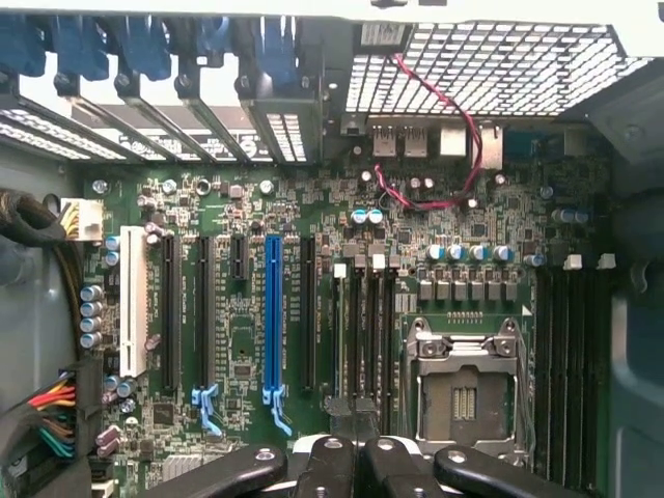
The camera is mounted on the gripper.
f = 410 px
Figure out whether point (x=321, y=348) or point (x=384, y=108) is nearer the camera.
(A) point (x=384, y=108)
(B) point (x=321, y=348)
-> (A) point (x=384, y=108)
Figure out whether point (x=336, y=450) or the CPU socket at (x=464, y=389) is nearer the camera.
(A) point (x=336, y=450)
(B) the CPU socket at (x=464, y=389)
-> (A) point (x=336, y=450)
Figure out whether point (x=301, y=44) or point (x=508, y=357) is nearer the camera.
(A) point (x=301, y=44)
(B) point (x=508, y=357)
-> (A) point (x=301, y=44)
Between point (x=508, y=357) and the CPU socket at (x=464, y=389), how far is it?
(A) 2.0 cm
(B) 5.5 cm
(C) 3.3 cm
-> (C) 3.3 cm
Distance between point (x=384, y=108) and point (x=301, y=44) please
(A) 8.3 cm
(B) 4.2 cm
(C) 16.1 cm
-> (A) 8.3 cm
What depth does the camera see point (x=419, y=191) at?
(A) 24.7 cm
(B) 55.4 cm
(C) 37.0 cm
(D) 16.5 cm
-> (A) 24.7 cm
